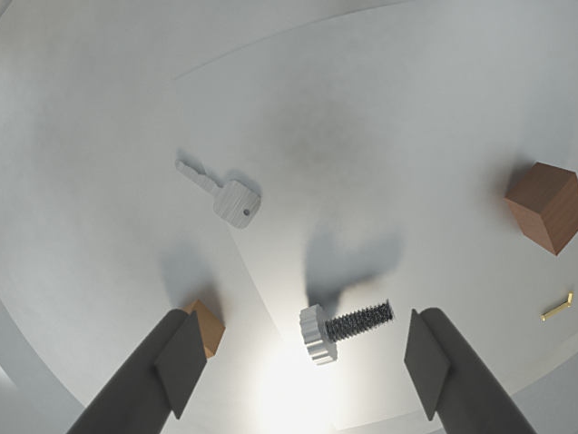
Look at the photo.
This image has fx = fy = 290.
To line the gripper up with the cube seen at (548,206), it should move 5.3 inches to the right and 1.7 inches up.
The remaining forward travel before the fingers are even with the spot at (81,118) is 2.8 inches.
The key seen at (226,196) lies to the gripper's left.
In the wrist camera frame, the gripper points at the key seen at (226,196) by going up.
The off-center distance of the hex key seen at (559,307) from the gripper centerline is 9.1 inches to the right.
